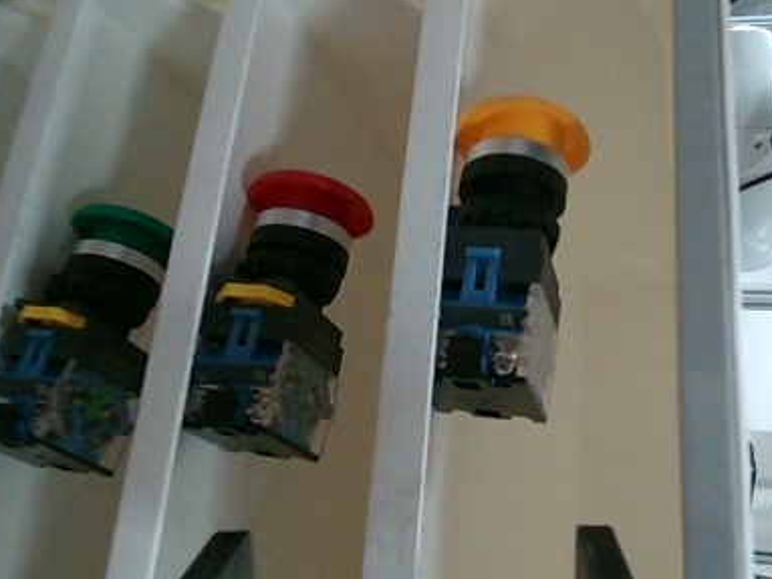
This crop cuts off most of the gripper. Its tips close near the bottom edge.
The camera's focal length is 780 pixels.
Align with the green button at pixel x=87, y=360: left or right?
Left
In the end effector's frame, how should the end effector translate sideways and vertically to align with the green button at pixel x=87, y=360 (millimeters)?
Left 95 millimeters, then up 32 millimeters
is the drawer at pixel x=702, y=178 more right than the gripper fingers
Yep
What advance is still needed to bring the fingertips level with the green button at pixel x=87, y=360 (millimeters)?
About 54 millimeters
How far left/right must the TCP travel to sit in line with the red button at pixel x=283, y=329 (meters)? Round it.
Left 0.04 meters
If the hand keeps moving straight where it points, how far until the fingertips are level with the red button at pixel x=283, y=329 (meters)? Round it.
About 0.04 meters
